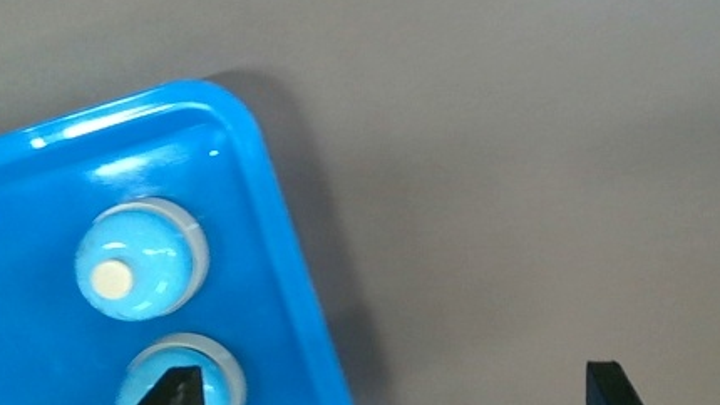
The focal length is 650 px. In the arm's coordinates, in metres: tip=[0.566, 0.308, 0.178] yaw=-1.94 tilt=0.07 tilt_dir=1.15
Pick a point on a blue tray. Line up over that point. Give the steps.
Blue tray: pixel (19, 372)
Spot straight below the gripper: (439, 211)
Gap right in the image ≈ -0.243 m
Gap up in the image ≈ -0.093 m
Image right, in the arm's axes = (cos(yaw), sin(yaw)) = (cos(-1.94), sin(-1.94)) = (-0.361, -0.933)
Image up, in the arm's axes = (-sin(yaw), cos(yaw)) = (0.933, -0.361)
Move = gap right * image right + gap up * image up = -0.243 * (-0.361, -0.933) + (-0.093) * (0.933, -0.361) = (0.001, 0.260) m
Target = tip + move = (0.566, 0.308) + (0.001, 0.260) = (0.567, 0.568) m
Length of the move = sqrt(0.001^2 + 0.260^2) = 0.260 m
Lined up to begin with (within 0.02 m)? 0.260 >= 0.02, so no
